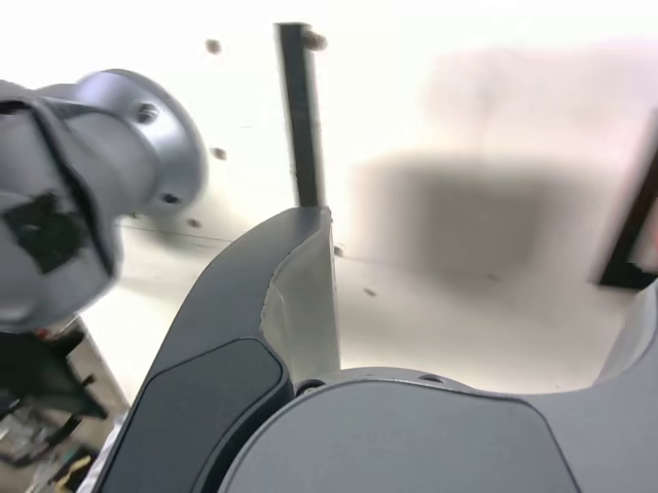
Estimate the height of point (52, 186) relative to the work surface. 9.3 centimeters
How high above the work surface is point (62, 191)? 9.0 centimeters
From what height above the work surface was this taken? 22.5 centimeters
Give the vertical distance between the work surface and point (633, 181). 0.0 centimeters
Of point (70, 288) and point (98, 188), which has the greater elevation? Point (70, 288)
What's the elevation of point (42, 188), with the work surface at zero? 9.9 centimeters
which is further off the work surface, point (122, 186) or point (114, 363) Point (122, 186)
